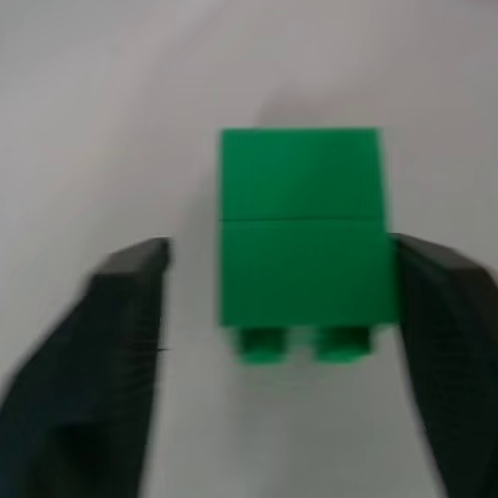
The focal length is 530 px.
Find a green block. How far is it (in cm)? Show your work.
Location: (306, 250)
Edges: (308, 129), (308, 326)
Size in pixels = 326 - 129 = 197 px
Physical size: about 3.6 cm
Distance = focal length * physical size / size in pixels = 530 * 3.6 / 197 = 9.7 cm
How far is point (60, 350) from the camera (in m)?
0.070
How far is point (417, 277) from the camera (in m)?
0.085
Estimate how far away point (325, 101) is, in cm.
14.0
